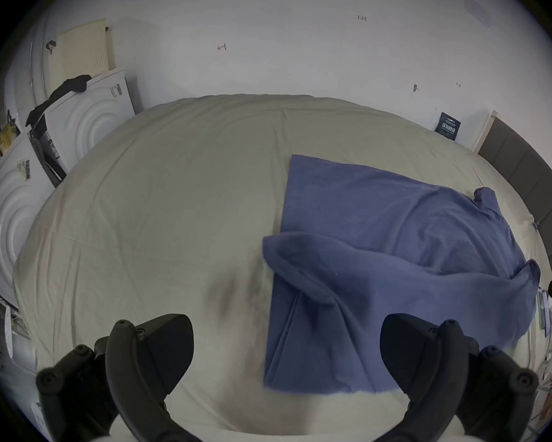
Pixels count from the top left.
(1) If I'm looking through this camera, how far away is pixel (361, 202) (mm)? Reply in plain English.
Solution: 242 mm from the camera.
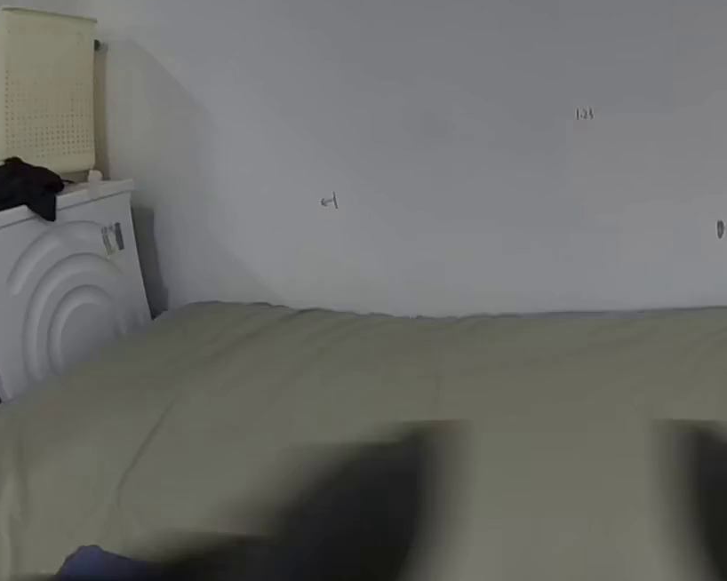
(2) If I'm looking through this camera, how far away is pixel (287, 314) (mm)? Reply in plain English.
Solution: 1284 mm from the camera.
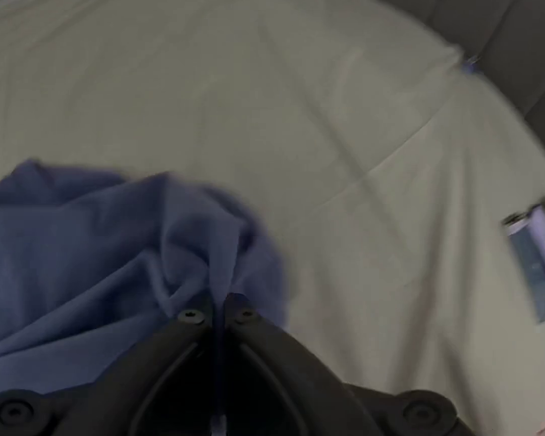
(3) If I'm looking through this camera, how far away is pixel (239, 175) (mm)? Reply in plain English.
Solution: 217 mm from the camera.
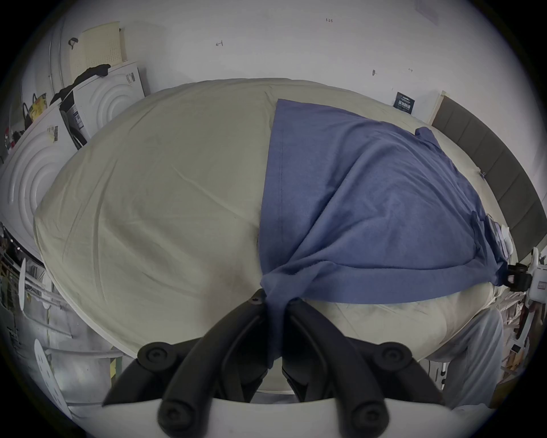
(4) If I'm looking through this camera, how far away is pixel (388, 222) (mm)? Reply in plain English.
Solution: 165 mm from the camera.
